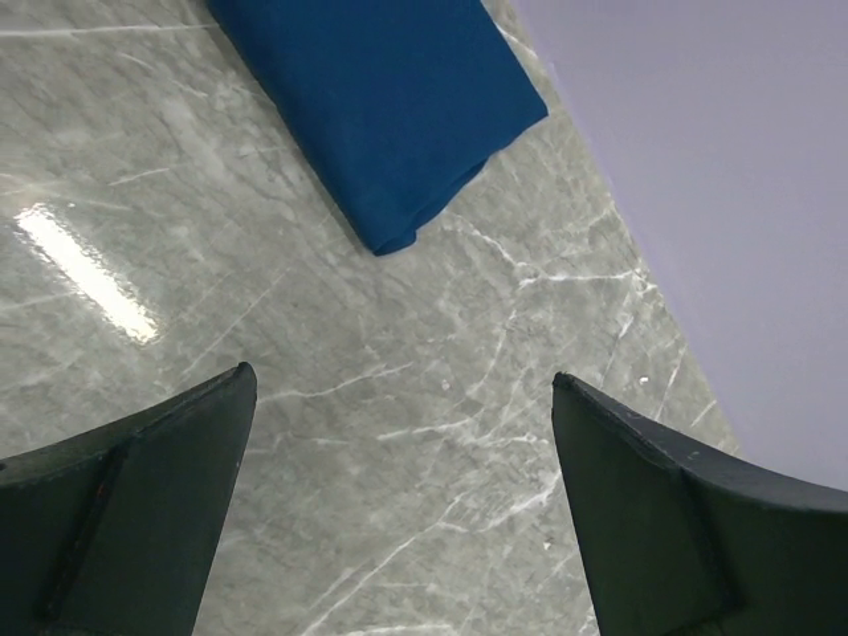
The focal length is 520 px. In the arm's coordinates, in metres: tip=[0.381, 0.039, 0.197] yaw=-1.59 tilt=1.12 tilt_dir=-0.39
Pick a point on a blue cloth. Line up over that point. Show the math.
Blue cloth: at (399, 93)
Going straight down, the gripper lands at: (220, 377)
Error right in the picture: about 0.089 m
Error up in the picture: about 0.183 m
Picture right, in the arm's axes = (cos(yaw), sin(yaw)) = (cos(-1.59), sin(-1.59)) = (-0.019, -1.000)
Picture up, in the arm's axes = (-sin(yaw), cos(yaw)) = (1.000, -0.019)
Move = error right * picture right + error up * picture up = 0.089 * (-0.019, -1.000) + 0.183 * (1.000, -0.019) = (0.181, -0.092) m
Target = tip + move = (0.381, 0.039) + (0.181, -0.092) = (0.562, -0.053) m
Length of the move = sqrt(0.181^2 + (-0.092)^2) = 0.203 m
Lined up before moving (within 0.02 m)? 0.203 >= 0.02, so no
